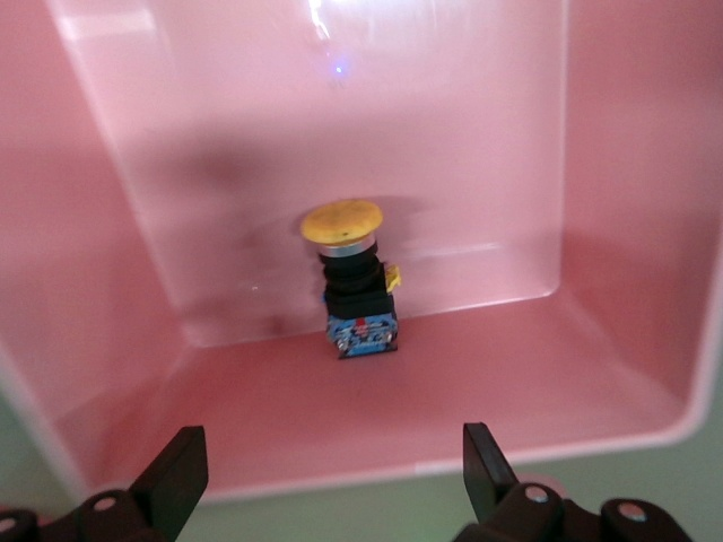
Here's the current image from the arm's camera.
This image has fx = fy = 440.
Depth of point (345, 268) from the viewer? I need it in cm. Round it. Roughly 21 centimetres.
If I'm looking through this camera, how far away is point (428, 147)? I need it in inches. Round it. Roughly 8 inches.
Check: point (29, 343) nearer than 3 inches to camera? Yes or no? No.
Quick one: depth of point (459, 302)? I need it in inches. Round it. Roughly 10 inches.
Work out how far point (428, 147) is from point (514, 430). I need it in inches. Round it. Roughly 5 inches.
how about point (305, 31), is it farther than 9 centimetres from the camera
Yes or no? Yes.
